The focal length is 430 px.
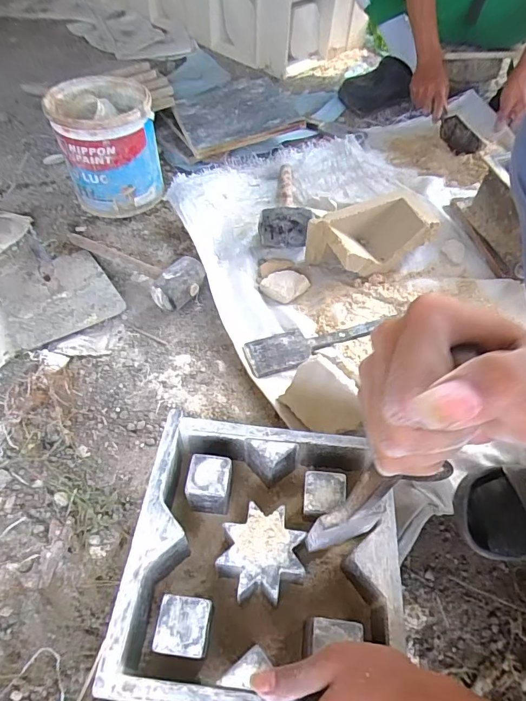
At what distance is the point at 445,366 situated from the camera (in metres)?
0.174

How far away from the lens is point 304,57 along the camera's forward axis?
1259 mm

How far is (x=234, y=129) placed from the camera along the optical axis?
2.969ft

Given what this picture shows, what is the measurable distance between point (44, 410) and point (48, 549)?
176 millimetres

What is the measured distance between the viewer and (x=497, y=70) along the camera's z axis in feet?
4.159

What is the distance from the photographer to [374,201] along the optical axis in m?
0.754

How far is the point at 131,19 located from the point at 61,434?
135.7cm

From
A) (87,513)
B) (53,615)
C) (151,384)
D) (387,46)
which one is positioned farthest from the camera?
(387,46)

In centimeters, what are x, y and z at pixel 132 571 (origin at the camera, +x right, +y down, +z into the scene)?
(-10.7, 18.1, 35.1)

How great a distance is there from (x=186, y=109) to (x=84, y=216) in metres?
0.351

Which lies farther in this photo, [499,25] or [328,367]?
[499,25]

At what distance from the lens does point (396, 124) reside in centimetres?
114.1

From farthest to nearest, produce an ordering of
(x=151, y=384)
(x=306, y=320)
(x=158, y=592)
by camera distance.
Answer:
1. (x=306, y=320)
2. (x=151, y=384)
3. (x=158, y=592)

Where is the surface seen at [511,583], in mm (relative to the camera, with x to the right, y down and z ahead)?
(278, 261, 480)

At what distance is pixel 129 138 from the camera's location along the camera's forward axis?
73.5cm

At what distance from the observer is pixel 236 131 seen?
903mm

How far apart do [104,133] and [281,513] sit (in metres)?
0.659

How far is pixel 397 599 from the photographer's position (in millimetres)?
350

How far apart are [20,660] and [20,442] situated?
238 millimetres

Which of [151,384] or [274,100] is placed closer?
[151,384]

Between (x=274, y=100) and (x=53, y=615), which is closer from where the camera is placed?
(x=53, y=615)

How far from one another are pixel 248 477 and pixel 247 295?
1.195 feet

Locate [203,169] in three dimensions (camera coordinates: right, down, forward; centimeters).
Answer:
(-12.5, -38.0, 90.0)
